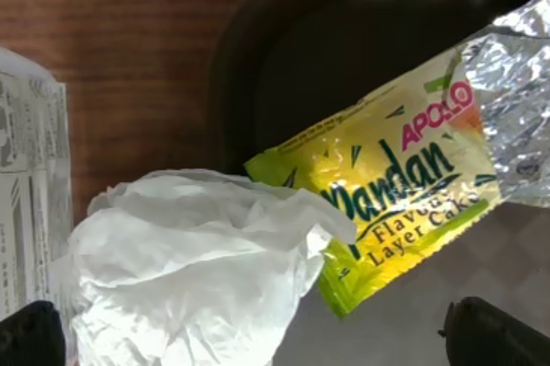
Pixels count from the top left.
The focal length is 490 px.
Operator: What distance along the pointing axis separates the jaws from the yellow-green snack wrapper located at 392,158 (centimeters)? Digits only.
Robot: 5.7
Operator: Which direction and how far sideways to align the fingertips with the white tissue located at 198,243 (centimeters)?
Robot: left: 1.2
Operator: depth from camera for the white tissue located at 198,243
(in centimeters) Digits only.
Robot: 11.7
Operator: Lateral offset, tool tip to the yellow-green snack wrapper located at 392,158 (centimeters)?
Robot: right: 4.2
